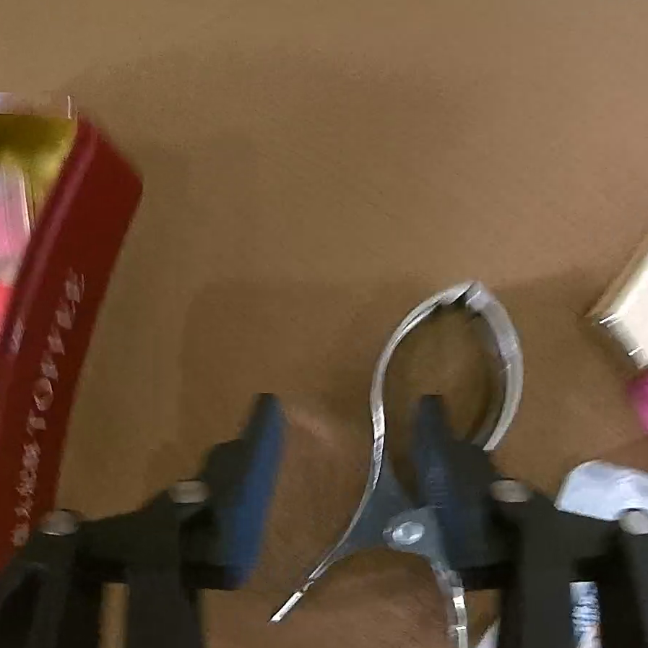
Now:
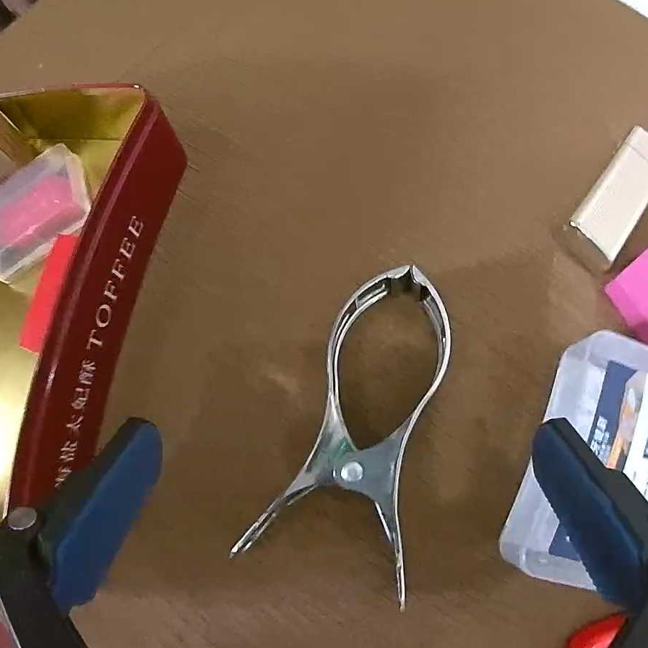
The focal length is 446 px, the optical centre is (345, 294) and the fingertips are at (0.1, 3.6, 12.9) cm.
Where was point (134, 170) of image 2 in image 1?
[70, 215]
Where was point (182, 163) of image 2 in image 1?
[135, 194]
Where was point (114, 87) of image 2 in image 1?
[50, 110]
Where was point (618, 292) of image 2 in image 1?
out of view
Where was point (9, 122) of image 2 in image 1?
out of view
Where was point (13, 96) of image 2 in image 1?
out of view
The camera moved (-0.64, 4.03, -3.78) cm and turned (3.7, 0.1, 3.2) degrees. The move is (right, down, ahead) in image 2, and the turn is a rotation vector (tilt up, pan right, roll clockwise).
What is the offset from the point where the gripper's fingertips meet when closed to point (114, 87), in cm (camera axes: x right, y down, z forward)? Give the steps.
Match in image 1: (50, 110)
Lens distortion: too large to triangulate
Depth by eye ≈ 16.8 cm
Right of the camera ≈ -10.6 cm
Down from the camera ≈ -9.5 cm
Offset = (right, down, depth) - fingertips = (-10.6, -9.5, 16.8) - (0.1, 3.6, 12.9) = (-10.7, -13.1, 3.9) cm
Between the fingers? no
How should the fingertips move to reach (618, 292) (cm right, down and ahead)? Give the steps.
Match in image 1: out of view, so can't triangulate
Depth by eye ≈ 16.3 cm
Right of the camera ≈ 11.6 cm
Down from the camera ≈ -0.1 cm
Offset = (right, down, depth) - fingertips = (11.6, -0.1, 16.3) - (0.1, 3.6, 12.9) = (11.5, -3.7, 3.4) cm
Between the fingers? no
